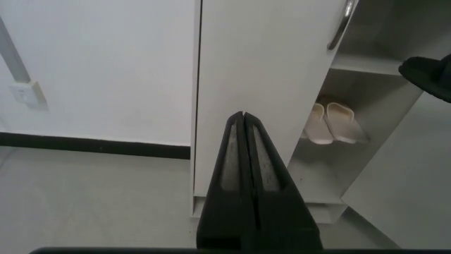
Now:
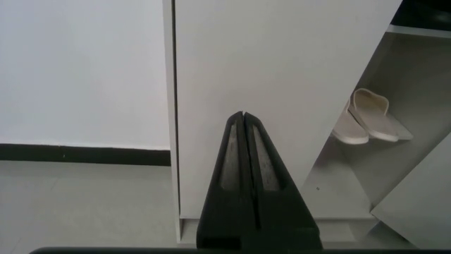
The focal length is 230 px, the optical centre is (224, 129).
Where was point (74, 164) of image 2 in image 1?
[108, 154]
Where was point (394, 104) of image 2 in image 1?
[359, 115]
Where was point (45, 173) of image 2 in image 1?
[87, 161]
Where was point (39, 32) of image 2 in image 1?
[96, 55]
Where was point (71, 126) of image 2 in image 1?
[110, 125]
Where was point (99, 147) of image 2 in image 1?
[130, 142]
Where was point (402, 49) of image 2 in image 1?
[365, 74]
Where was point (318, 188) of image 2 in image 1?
[301, 178]
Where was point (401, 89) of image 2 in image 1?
[364, 105]
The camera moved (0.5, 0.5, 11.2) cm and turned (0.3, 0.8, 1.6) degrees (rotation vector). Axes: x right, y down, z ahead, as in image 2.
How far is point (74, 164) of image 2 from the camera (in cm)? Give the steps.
Match in image 1: (108, 154)
Lens distortion: small
Corrected for the turn = (108, 154) rotated by (-0.3, -0.8, -1.6) degrees = (105, 159)
Shift in x = 105 - 74 = 31 px
Pixels from centre = 105 - 224 = -119 px
Depth = (focal length * move right - pixels from centre * move ahead) / shift = (230 * 0.5 - (-119) * 11.2) / 31 = (115 - (-1332.8)) / 31 = 1447.8 / 31 = 46.7 cm
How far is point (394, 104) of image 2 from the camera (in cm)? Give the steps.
Match in image 1: (359, 115)
Lens distortion: small
Corrected for the turn = (359, 115) rotated by (-0.3, -0.8, -1.6) degrees = (354, 113)
Shift in x = 354 - 394 = -40 px
Pixels from centre = 354 - 224 = 130 px
Depth = (focal length * move right - pixels from centre * move ahead) / shift = (230 * 0.5 - 130 * 11.2) / (-40) = (115 - 1456) / (-40) = -1341 / (-40) = 33.5 cm
